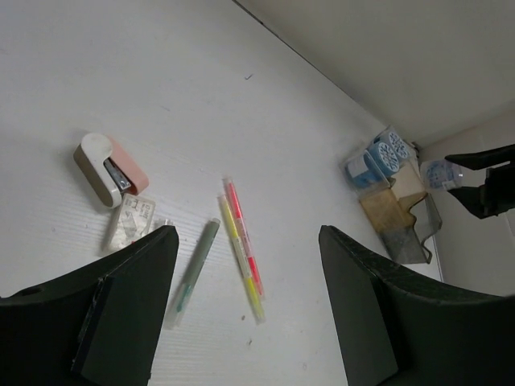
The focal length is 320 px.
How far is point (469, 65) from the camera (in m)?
0.64
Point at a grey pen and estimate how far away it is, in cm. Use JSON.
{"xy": [178, 307], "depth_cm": 29.6}
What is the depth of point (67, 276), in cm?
8.8
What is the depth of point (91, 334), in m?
0.07
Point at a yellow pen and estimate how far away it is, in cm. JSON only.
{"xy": [253, 293], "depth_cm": 35.6}
